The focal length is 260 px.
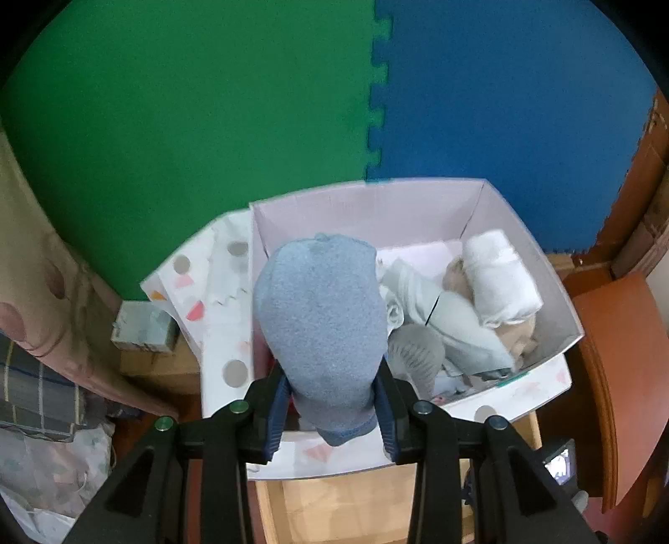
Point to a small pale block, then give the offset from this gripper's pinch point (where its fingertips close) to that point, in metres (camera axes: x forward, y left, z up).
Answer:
(144, 329), offset (0.381, 0.460, -0.067)

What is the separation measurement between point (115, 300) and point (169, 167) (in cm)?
41.4

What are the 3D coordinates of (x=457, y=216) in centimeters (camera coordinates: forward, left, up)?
(31.8, -17.6, 9.9)

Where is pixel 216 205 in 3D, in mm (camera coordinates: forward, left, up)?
(427, 211, 152)

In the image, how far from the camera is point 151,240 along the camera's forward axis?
439 mm

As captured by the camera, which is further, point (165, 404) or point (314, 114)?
point (165, 404)

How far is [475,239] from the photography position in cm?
22.9

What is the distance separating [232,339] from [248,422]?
9.34 inches

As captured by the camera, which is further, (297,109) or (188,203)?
(188,203)

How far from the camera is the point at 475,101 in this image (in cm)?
30.1

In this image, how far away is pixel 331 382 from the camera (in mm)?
95

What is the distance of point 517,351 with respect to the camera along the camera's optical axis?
0.712 feet

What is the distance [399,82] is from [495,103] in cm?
18.9

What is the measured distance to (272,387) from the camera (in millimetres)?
90

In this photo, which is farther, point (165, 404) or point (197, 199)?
point (165, 404)

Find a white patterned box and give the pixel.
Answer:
(556,301)

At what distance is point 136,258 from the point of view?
0.46 meters

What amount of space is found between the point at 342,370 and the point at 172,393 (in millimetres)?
783

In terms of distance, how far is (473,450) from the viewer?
6.2 centimetres
